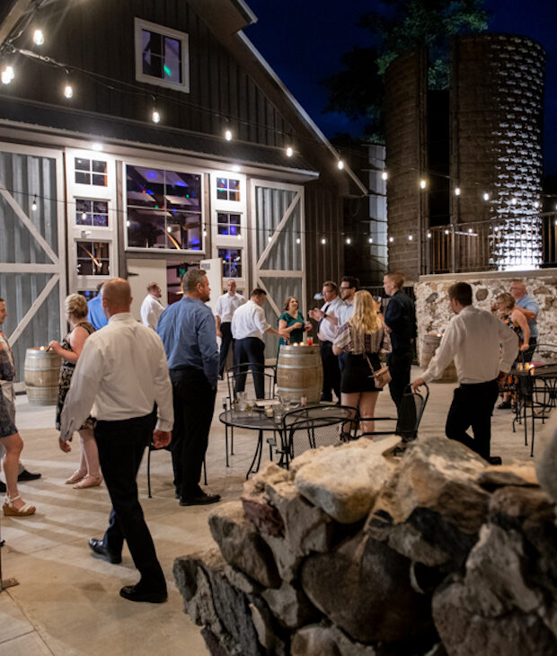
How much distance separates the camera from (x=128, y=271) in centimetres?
1167

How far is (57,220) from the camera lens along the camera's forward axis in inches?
425

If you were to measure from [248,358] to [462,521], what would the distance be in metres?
7.53

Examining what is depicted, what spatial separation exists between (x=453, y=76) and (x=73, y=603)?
19.4 m

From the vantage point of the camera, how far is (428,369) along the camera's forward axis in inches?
179

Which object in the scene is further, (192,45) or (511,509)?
(192,45)

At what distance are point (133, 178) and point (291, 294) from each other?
4604mm

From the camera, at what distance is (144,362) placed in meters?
3.41

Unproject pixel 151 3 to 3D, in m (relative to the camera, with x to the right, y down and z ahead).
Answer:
(-2.62, -6.70, 12.00)

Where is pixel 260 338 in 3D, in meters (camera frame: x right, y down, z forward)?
(-0.27, 0.16, 9.12)

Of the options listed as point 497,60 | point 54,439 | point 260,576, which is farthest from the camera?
point 497,60

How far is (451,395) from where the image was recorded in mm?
9477

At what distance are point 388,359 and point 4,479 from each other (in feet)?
13.7

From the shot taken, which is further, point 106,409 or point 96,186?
point 96,186

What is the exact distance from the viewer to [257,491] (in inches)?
90.9

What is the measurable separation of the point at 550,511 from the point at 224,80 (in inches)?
520

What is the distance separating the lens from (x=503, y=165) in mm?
18578

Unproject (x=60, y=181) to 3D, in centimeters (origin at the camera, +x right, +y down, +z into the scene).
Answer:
(-404, -273, 1080)

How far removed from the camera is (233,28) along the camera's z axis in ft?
41.7

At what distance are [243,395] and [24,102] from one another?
8.13m

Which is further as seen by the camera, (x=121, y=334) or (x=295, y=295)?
(x=295, y=295)

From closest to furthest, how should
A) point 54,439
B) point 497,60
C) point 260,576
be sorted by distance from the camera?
point 260,576
point 54,439
point 497,60

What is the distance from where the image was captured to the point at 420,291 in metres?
13.4
